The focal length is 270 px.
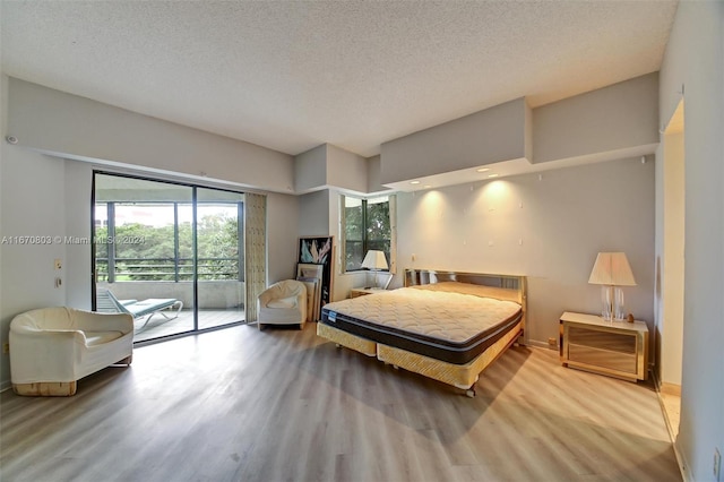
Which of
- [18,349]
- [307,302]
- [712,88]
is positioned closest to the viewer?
[712,88]

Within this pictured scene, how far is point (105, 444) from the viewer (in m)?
1.91

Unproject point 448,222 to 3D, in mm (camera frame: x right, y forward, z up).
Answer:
(1478, 4559, 319)

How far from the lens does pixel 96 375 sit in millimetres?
2920

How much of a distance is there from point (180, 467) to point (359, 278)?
4167mm

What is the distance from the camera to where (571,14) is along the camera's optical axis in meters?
1.94

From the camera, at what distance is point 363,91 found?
2.92 meters

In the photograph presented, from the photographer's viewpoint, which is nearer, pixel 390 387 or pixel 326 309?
pixel 390 387

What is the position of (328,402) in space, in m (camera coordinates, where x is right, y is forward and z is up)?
(-0.30, 2.41, -1.46)

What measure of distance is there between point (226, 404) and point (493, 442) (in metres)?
2.19

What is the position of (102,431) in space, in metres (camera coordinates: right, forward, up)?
(-1.98, 2.04, -1.46)

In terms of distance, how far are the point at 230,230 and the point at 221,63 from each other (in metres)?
3.29

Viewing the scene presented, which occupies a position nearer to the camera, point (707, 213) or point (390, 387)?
point (707, 213)

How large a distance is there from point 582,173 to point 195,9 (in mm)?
4286

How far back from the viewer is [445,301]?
3822 mm

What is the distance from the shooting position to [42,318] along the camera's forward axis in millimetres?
2787

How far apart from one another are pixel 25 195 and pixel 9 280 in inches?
34.5

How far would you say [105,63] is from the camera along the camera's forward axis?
2459mm

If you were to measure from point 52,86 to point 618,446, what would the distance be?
19.6 ft

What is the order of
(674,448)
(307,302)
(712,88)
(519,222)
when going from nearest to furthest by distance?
(712,88) < (674,448) < (519,222) < (307,302)

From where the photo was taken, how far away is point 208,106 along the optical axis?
3.28 m

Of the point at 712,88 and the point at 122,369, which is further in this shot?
the point at 122,369

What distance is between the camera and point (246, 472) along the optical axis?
5.44ft
